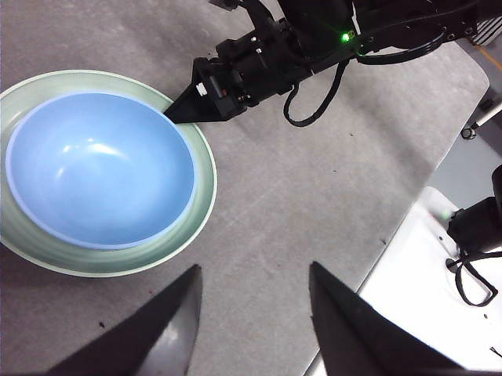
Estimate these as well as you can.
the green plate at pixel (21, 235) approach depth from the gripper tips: 5.2in
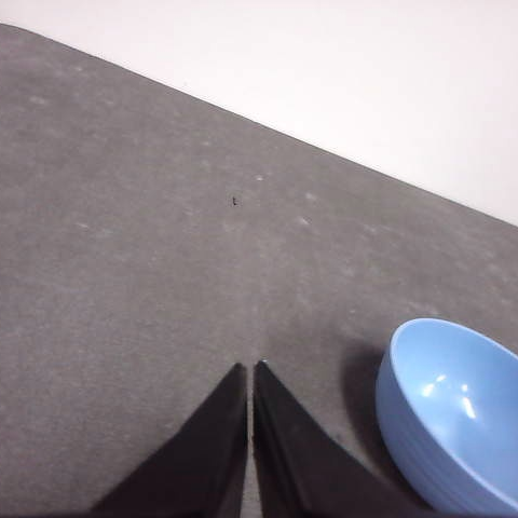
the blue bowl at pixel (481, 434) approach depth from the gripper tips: 6.4in
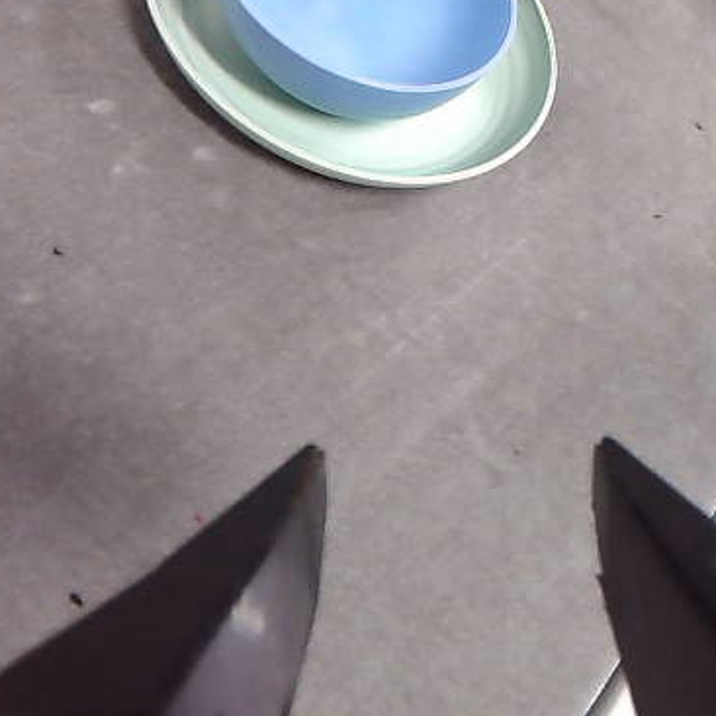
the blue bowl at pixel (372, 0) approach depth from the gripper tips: 14.4in
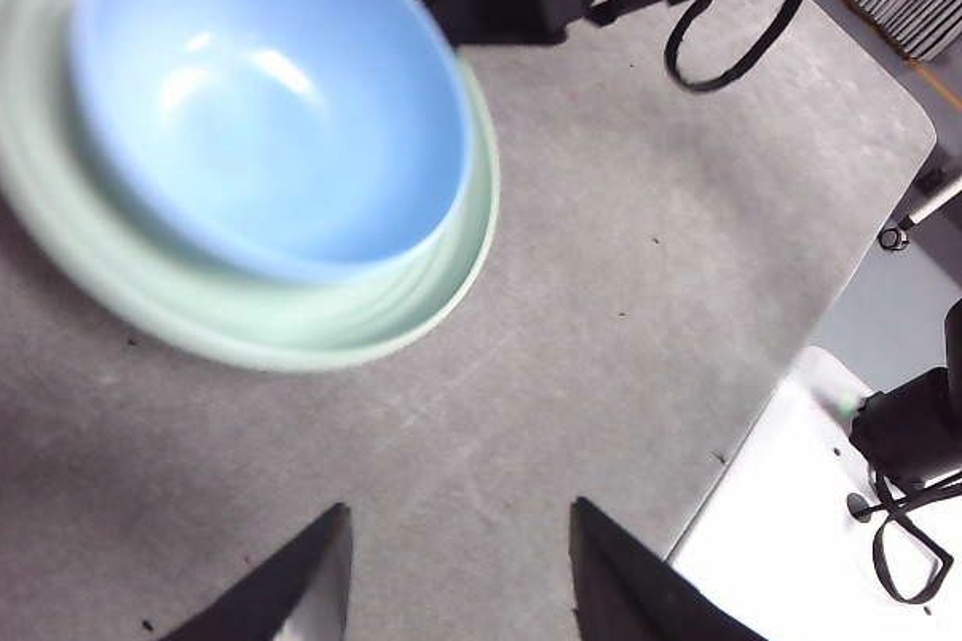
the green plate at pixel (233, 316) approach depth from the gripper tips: 7.1in
